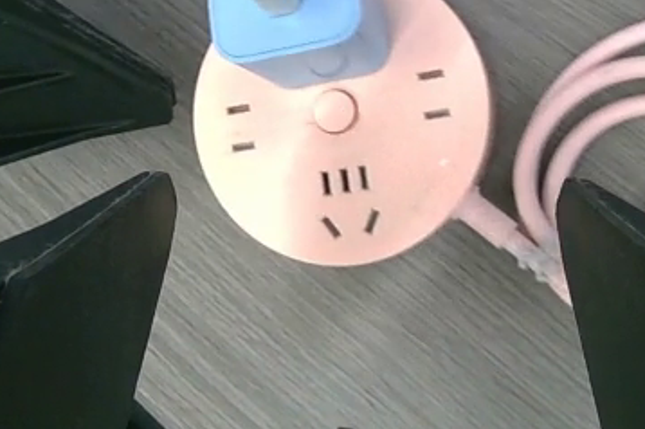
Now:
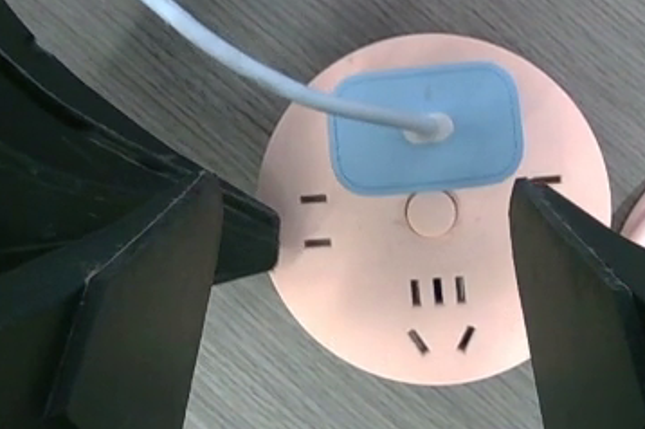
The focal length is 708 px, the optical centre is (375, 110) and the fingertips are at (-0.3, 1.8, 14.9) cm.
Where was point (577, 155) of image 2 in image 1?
[454, 51]
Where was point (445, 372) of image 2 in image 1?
[356, 253]
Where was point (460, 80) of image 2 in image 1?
out of view
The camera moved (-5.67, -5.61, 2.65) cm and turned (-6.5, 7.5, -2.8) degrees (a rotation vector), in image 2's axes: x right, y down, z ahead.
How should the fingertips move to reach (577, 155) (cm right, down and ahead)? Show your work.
Same point in image 1: (454, 51)
Lens distortion: small
Without the rotation = (454, 51) rotated by (6.5, -7.5, 2.8) degrees = (366, -29)
Shift in x = 366 - 577 = -211 px
Pixels from centre = 366 - 375 = -9 px
Depth = (focal length · move right - pixels from centre · move ahead) / shift = (708 · (-5.67) - (-9) · 2.65) / (-211) = (-4014.36 - (-23.85)) / (-211) = -3990.51 / (-211) = 18.9 cm
Right of the camera = (x - centre x) · depth / focal length = (577 - 375) · 18.9 / 708 = 5.4 cm
Down from the camera = (y - centre y) · depth / focal length = (155 - 110) · 18.9 / 708 = 1.2 cm
Offset = (right, down, depth) - fingertips = (5.4, 1.2, 18.9) - (-0.3, 1.8, 14.9) = (5.7, -0.6, 4.0) cm
Between the fingers? no
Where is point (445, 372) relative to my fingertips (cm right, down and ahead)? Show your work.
Same point in image 1: (356, 253)
Lens distortion: small
Without the rotation = (356, 253) rotated by (6.5, -7.5, 2.8) degrees = (258, 169)
Shift in y = 169 - 372 = -203 px
Pixels from centre = 169 - 110 = 59 px
Depth = (focal length · move down - pixels from centre · move ahead) / shift = (708 · (-5.61) - 59 · 2.65) / (-203) = (-3971.88 - 156.35) / (-203) = -4128.23 / (-203) = 20.3 cm
Right of the camera = (x - centre x) · depth / focal length = (445 - 375) · 20.3 / 708 = 2.0 cm
Down from the camera = (y - centre y) · depth / focal length = (372 - 110) · 20.3 / 708 = 7.5 cm
Offset = (right, down, depth) - fingertips = (2.0, 7.5, 20.3) - (-0.3, 1.8, 14.9) = (2.3, 5.7, 5.4) cm
Between the fingers? no
